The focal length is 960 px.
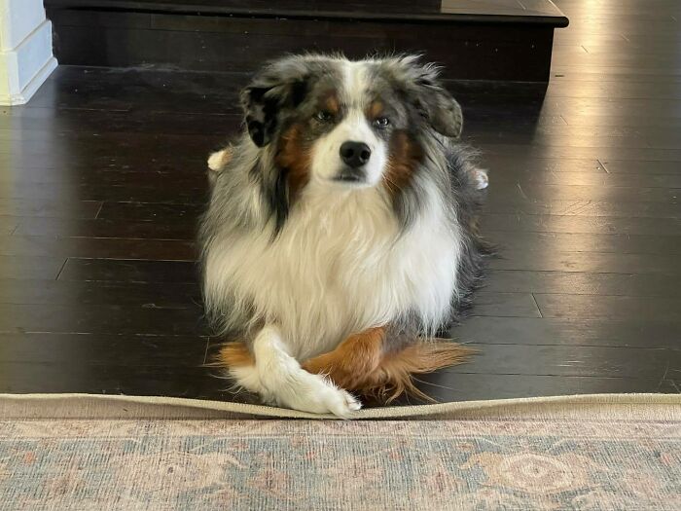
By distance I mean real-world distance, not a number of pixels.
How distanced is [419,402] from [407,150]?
58 cm

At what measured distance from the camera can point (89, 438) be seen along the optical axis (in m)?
2.01

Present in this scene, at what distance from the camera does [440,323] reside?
8.04 feet

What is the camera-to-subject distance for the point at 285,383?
2115mm

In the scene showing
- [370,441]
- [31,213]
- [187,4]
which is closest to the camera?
[370,441]

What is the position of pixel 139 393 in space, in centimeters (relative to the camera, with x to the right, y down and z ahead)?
(-46, 32, 219)

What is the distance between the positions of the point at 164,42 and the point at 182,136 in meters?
0.97

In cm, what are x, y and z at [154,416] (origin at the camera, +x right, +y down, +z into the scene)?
(-41, 35, 211)

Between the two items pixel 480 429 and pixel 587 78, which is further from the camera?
pixel 587 78

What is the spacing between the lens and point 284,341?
2295 millimetres

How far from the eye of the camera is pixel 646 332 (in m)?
2.53

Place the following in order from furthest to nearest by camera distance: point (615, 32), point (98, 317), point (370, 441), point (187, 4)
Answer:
point (615, 32) → point (187, 4) → point (98, 317) → point (370, 441)

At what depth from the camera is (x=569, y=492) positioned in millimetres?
1902

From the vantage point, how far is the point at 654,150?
12.5 feet

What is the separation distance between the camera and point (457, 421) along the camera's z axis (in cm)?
212

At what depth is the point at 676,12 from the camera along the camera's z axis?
614cm

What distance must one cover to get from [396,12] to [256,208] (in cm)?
248

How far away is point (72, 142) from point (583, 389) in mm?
2219

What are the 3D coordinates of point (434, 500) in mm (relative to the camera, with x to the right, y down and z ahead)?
(182, 474, 1858)

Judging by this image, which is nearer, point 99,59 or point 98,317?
point 98,317

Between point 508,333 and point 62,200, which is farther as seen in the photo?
point 62,200

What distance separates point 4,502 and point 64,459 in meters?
0.16

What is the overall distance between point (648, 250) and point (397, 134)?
1184mm
